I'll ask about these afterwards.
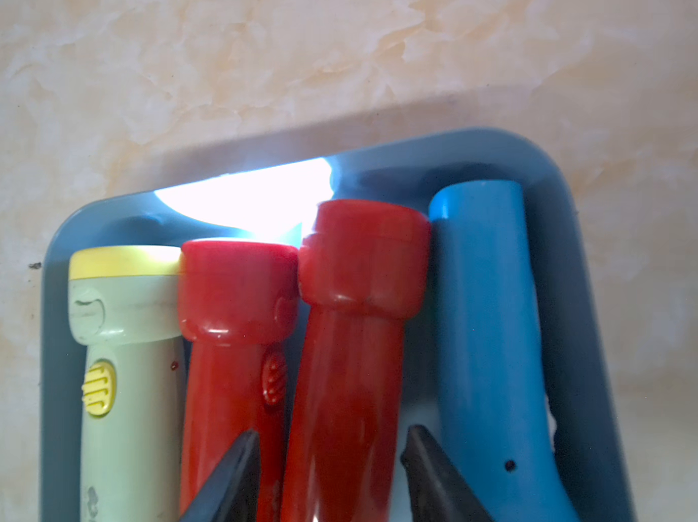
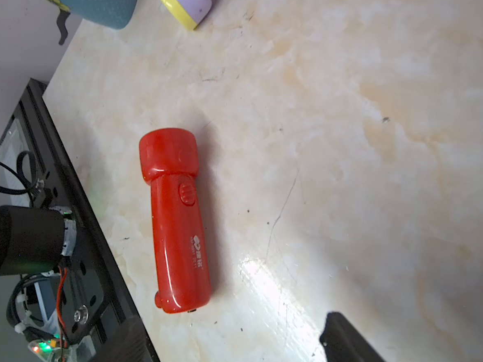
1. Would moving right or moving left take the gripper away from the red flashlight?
right
